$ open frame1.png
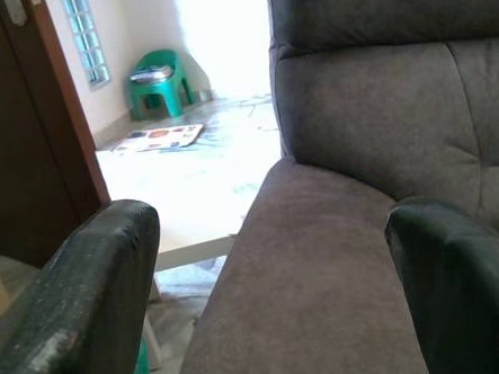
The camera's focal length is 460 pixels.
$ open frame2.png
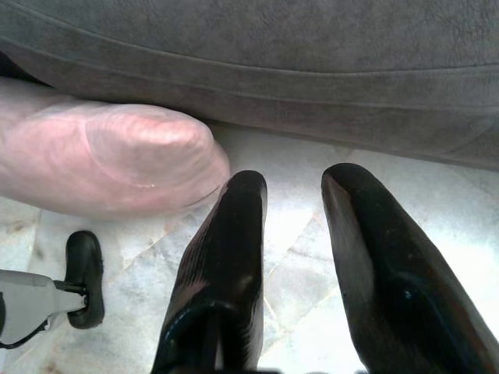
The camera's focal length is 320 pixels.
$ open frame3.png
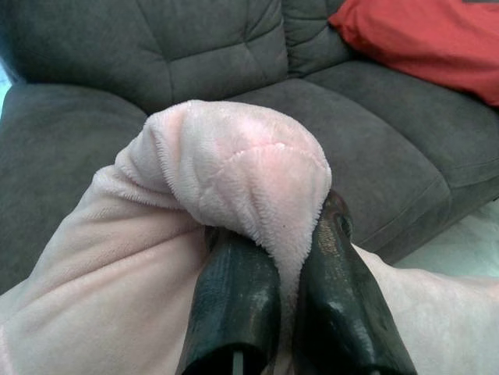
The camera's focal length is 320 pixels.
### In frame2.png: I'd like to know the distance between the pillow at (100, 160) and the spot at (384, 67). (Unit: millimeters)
314 millimetres.

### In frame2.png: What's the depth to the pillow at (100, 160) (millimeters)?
365 millimetres.

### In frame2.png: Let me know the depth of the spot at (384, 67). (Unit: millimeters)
272 millimetres.

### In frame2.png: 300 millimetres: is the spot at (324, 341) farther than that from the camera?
Yes.

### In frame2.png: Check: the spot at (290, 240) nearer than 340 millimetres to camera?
No.

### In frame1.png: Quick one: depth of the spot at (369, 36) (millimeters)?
718 millimetres.

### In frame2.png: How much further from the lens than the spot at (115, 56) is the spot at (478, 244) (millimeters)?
353 millimetres.

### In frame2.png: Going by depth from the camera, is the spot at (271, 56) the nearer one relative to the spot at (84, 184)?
Yes.

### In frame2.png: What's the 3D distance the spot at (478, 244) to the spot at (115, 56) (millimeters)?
736 millimetres.

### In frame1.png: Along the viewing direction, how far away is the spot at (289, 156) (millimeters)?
817 millimetres.

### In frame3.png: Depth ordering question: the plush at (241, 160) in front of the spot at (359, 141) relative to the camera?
Yes.

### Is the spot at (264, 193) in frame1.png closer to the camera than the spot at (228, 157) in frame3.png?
No.

